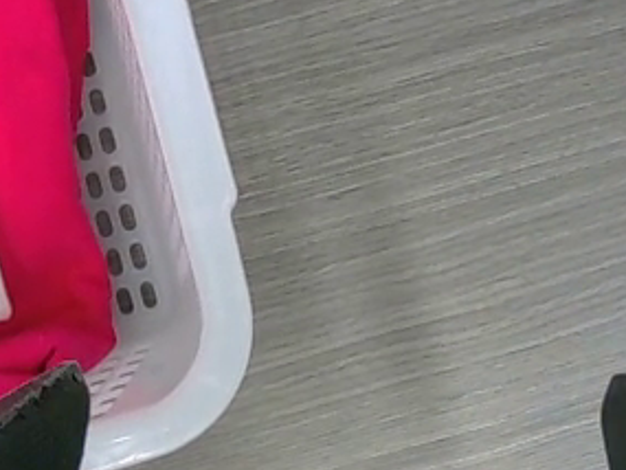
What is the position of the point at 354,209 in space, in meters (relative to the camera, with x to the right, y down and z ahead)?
(0.017, -0.010, 0.344)

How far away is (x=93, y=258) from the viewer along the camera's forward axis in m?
0.323

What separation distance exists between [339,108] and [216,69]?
0.170 ft

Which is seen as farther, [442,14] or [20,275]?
[442,14]

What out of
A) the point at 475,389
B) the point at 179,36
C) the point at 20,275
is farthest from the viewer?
the point at 475,389

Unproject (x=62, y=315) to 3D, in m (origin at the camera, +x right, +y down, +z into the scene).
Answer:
(-0.090, 0.029, 0.317)

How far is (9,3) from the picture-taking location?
308mm

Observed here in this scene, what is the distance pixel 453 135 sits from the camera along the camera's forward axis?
34.5cm

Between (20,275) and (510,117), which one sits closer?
(20,275)

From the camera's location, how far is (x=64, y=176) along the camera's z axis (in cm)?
31.6

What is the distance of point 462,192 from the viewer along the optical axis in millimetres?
342

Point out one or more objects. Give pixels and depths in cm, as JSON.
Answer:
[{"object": "perforated white plastic basket", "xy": [168, 148], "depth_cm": 24.6}]

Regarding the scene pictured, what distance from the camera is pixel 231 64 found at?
353mm

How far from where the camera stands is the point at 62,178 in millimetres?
315

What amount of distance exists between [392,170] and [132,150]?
0.335ft

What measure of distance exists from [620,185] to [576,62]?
0.053m

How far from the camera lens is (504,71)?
34.6cm

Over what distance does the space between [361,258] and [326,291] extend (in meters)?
0.019
